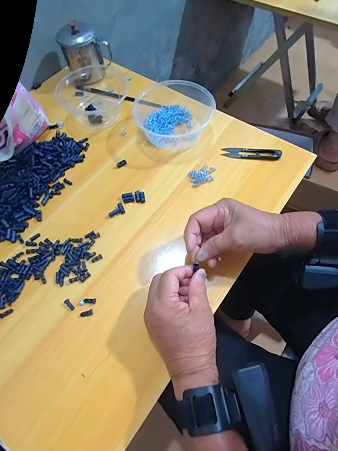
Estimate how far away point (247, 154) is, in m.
0.433
